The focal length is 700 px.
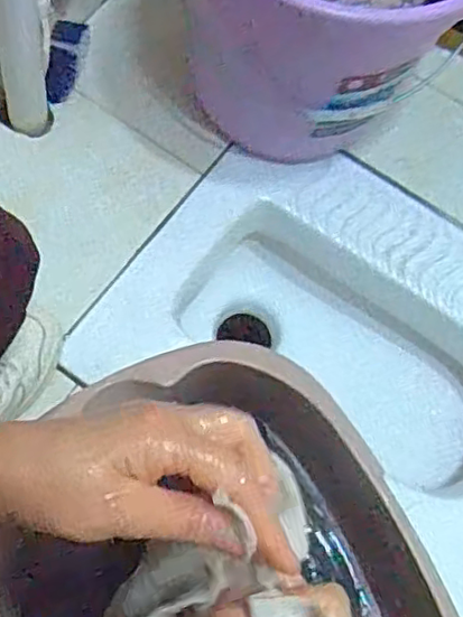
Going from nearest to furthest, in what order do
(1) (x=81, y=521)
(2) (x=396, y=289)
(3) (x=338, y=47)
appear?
1. (1) (x=81, y=521)
2. (3) (x=338, y=47)
3. (2) (x=396, y=289)

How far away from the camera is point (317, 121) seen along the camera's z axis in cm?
79.3

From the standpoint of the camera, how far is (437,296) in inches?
34.24

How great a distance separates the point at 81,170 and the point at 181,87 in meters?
0.18

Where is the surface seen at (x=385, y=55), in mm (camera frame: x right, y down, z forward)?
(153, -258, 731)

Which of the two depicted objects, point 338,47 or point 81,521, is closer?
point 81,521

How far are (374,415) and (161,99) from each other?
50.5 centimetres

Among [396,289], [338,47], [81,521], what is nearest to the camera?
[81,521]

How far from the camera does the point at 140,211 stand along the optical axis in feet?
2.76

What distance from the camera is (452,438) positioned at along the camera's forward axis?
3.091ft

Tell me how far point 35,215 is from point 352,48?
400mm

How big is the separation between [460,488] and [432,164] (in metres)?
0.41

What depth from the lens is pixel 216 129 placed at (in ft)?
2.94

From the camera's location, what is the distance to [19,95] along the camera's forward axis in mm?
841

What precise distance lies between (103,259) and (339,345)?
34.6cm

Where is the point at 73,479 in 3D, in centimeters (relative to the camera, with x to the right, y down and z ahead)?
(-6.8, 7.3, 29.3)

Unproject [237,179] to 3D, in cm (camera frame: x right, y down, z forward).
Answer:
(0.4, -16.2, 88.3)

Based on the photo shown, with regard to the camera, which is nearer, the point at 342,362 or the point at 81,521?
the point at 81,521

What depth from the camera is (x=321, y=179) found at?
0.91 meters

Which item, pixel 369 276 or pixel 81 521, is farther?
pixel 369 276

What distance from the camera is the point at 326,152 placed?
3.004 feet

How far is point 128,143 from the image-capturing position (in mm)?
880

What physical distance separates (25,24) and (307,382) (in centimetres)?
50.4
